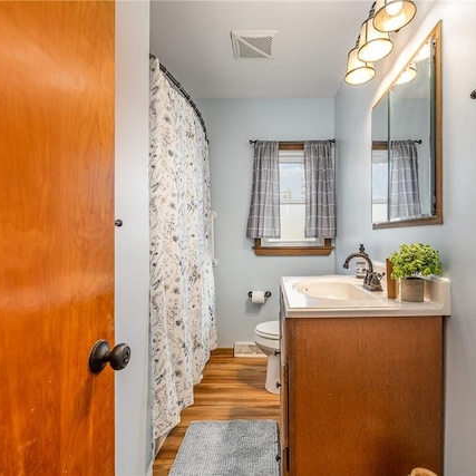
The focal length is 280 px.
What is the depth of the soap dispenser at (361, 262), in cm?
176.0
